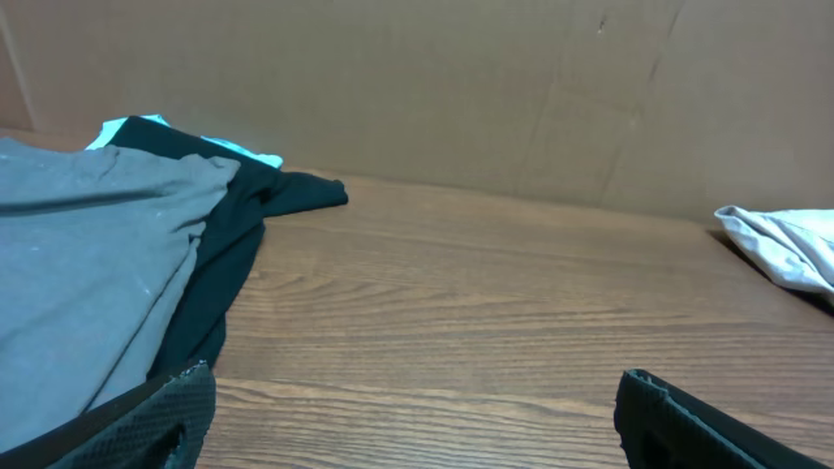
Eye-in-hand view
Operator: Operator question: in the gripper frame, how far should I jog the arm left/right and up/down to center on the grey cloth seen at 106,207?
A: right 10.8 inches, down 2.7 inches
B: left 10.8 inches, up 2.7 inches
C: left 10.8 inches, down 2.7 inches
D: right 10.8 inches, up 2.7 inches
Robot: C
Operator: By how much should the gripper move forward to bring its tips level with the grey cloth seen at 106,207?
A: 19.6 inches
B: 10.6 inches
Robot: B
